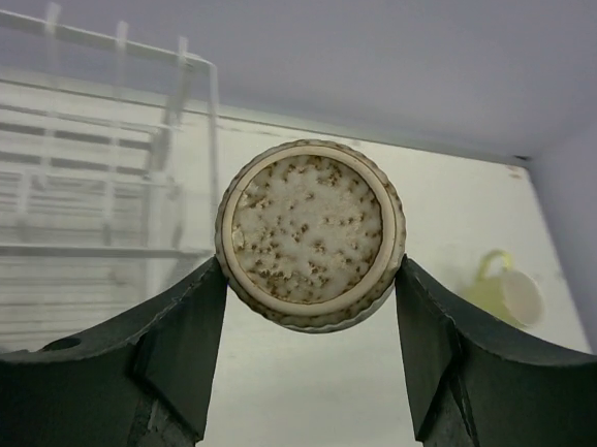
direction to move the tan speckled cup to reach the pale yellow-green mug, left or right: right
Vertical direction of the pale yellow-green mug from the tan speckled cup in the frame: down
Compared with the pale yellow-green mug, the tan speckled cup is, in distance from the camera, closer.
